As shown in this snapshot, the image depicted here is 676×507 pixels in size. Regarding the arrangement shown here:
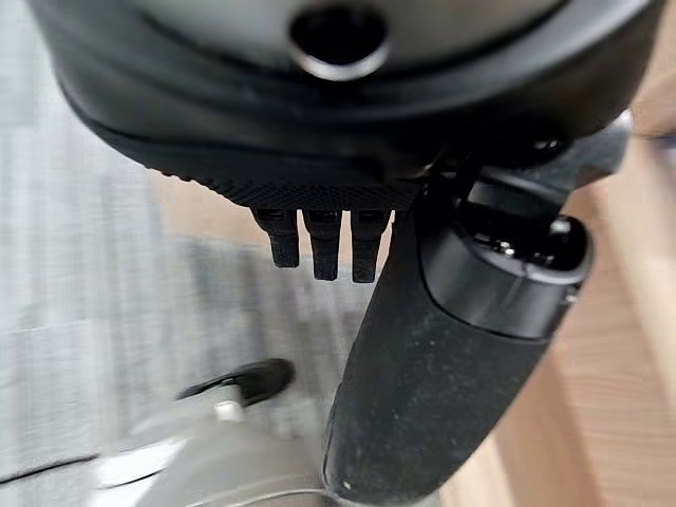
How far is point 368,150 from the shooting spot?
57 mm

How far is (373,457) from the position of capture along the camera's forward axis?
101 millimetres

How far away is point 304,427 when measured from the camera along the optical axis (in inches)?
22.84

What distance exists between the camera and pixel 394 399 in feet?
0.292

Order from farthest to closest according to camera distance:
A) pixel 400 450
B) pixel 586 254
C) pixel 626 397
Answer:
1. pixel 626 397
2. pixel 400 450
3. pixel 586 254

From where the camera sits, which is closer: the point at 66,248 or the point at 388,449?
the point at 388,449

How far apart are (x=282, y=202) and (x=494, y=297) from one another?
0.197 feet

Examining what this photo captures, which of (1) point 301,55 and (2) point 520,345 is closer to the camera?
(1) point 301,55

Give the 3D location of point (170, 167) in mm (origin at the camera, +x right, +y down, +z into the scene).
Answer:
(-36, -20, 64)

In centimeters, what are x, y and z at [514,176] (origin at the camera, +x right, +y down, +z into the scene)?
(3.2, -1.8, 6.4)

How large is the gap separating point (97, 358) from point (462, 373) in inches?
24.68

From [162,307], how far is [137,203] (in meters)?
0.207

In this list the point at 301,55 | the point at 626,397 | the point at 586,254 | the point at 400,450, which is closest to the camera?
the point at 301,55

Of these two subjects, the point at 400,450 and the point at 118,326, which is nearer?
the point at 400,450

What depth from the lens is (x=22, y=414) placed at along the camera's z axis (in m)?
0.463

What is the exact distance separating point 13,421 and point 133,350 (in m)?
0.175

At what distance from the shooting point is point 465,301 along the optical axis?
6.9 centimetres

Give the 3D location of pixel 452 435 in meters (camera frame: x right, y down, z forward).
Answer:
(0.027, 0.046, 0.089)

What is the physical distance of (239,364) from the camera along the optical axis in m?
0.576

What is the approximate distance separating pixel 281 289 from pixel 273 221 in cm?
52.1

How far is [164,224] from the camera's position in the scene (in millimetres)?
609

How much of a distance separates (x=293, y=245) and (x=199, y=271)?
515 mm

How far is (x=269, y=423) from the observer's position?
56.5 centimetres
